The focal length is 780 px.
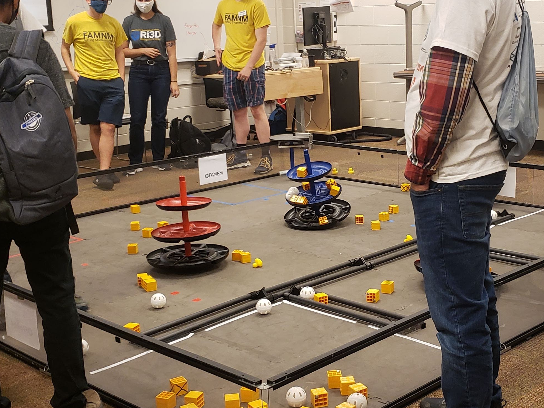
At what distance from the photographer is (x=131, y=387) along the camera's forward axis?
8.52 ft

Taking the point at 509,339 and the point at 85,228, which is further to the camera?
the point at 85,228

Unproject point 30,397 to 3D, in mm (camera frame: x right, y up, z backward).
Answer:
(-782, -631, -2592)

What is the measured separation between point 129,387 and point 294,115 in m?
5.64

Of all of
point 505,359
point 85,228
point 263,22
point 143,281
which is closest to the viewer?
point 505,359

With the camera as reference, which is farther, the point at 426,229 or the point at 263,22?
the point at 263,22

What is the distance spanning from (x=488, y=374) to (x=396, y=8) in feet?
20.4

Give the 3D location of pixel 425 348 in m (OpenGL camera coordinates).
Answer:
(0.53, -0.50, -2.65)

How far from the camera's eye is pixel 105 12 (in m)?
6.40

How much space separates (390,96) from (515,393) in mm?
5697

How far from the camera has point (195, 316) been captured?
304 cm

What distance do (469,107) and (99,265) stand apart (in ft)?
8.41

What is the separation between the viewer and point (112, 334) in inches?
97.5

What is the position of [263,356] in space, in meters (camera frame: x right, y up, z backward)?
(-0.03, -0.54, -2.74)

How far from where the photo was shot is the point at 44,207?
2005 millimetres

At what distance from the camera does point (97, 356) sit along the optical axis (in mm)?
2755

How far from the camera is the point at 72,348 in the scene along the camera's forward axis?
7.41ft

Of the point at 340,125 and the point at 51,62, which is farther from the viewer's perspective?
the point at 340,125

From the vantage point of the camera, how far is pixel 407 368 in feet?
8.43

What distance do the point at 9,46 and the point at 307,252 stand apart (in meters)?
2.13

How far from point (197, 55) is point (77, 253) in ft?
13.6

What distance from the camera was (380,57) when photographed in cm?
779

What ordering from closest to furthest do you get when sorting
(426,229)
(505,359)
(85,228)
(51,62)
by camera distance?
(426,229) → (51,62) → (505,359) → (85,228)
